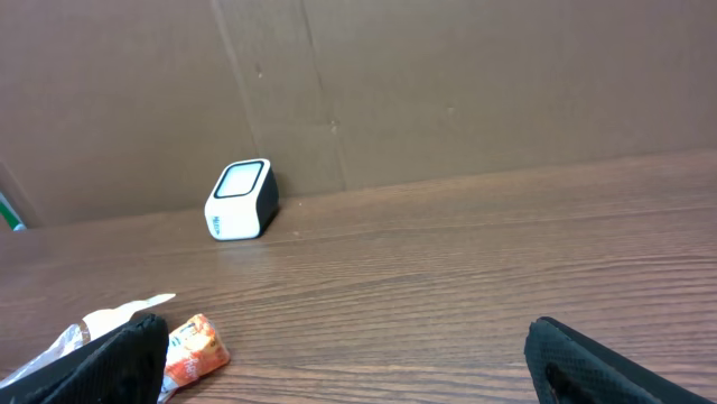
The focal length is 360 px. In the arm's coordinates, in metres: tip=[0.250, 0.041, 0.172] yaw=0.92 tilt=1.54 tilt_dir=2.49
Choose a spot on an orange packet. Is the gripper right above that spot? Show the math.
Orange packet: at (197, 354)
Going straight down, the gripper lands: below the image
Error right in the image ≈ -0.172 m
Error up in the image ≈ 0.152 m
Image right, in the arm's axes = (cos(yaw), sin(yaw)) = (cos(0.92), sin(0.92)) = (0.606, 0.796)
Image up, in the arm's axes = (-sin(yaw), cos(yaw)) = (-0.796, 0.606)
Move = error right × image right + error up × image up = -0.172 × (0.606, 0.796) + 0.152 × (-0.796, 0.606) = (-0.225, -0.045) m
Goal = tip + move = (0.250, 0.041) + (-0.225, -0.045) = (0.025, -0.004) m
Distance to move = √((-0.225)² + (-0.045)²) = 0.229 m
Lined up (within 0.02 m)? 0.229 ≥ 0.02, so no
